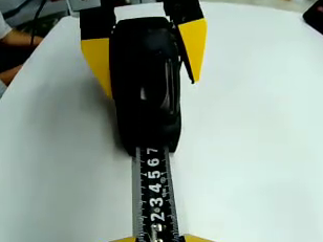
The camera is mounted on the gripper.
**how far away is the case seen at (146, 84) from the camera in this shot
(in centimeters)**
Approx. 13.7 centimeters.

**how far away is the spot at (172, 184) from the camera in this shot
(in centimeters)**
Approx. 14.1 centimeters.

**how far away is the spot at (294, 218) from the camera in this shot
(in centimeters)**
Approx. 12.6 centimeters.

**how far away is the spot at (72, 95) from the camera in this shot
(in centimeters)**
Approx. 23.5 centimeters.

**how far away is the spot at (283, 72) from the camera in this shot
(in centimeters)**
Approx. 24.3 centimeters.

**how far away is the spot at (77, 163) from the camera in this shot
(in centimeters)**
Approx. 17.1 centimeters.

